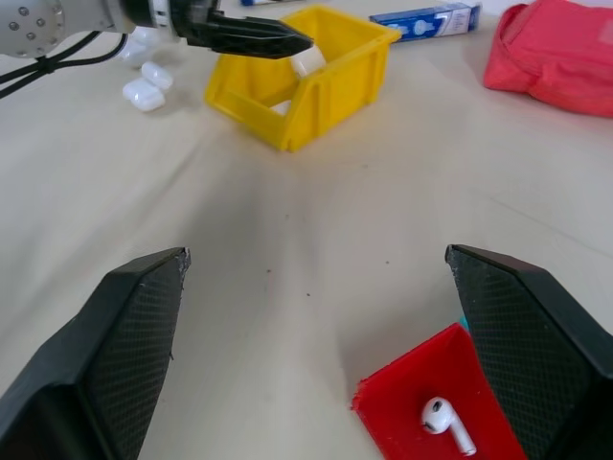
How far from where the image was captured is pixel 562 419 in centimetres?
6.1

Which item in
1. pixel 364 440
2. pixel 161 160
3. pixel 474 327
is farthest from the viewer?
pixel 161 160

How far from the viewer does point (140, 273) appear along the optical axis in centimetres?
7.5

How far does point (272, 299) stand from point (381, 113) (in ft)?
0.88

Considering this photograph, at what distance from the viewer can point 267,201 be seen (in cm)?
34.8

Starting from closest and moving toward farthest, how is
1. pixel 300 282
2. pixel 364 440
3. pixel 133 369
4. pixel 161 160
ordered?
pixel 133 369
pixel 364 440
pixel 300 282
pixel 161 160

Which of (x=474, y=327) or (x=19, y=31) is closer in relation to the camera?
(x=474, y=327)

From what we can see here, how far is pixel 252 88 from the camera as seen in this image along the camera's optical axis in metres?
0.44

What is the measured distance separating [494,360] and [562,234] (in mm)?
301

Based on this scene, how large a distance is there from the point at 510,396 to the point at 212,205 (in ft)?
0.99

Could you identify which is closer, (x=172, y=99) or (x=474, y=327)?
(x=474, y=327)

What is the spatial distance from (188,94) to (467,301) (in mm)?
453

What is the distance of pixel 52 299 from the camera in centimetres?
28.8

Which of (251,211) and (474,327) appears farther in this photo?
(251,211)

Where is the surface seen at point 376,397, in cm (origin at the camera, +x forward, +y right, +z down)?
(22.9, 4.5, 10.3)

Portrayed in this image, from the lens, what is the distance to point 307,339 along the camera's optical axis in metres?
0.26

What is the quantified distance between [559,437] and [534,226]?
310mm

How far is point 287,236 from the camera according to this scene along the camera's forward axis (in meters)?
0.32

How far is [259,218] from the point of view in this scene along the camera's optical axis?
13.17 inches

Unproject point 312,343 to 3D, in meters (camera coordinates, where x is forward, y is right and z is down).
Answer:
(0.259, 0.007, 0.079)

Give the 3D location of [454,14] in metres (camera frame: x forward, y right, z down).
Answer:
(0.561, 0.225, -0.314)

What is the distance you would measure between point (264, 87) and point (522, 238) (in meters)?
0.32

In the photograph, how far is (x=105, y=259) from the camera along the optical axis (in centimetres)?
31.1
